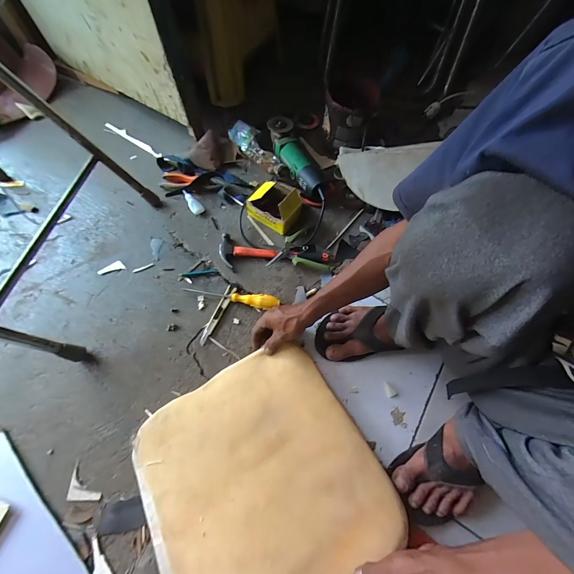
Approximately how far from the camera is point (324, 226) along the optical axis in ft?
2.37

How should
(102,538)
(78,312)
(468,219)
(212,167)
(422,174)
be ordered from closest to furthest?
(468,219), (422,174), (102,538), (78,312), (212,167)

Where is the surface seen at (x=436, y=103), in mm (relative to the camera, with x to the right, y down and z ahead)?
(484, -595, 888)

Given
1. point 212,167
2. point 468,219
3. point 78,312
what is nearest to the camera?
point 468,219

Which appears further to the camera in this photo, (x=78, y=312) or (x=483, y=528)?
(x=78, y=312)

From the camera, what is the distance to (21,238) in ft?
2.16

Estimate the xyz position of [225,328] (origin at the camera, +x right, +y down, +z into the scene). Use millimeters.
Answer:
(-134, 90, 596)

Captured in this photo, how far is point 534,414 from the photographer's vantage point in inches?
11.56

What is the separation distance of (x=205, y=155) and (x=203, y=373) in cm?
56.9

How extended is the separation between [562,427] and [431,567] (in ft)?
0.78

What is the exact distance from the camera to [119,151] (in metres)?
0.77

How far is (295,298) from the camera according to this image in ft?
2.06

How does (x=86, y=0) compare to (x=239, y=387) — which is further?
(x=86, y=0)

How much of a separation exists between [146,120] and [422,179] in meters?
0.82

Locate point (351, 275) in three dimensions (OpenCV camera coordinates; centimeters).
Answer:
(10.9, -1.9, 46.4)

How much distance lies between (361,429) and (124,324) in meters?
0.52

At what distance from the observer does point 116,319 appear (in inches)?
23.20

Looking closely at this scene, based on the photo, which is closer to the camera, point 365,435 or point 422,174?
point 422,174

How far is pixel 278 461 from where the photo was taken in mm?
465

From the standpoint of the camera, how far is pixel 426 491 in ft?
1.49

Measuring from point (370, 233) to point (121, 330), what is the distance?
619 mm

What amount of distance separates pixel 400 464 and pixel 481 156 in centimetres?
49.9

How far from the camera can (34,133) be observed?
0.79m
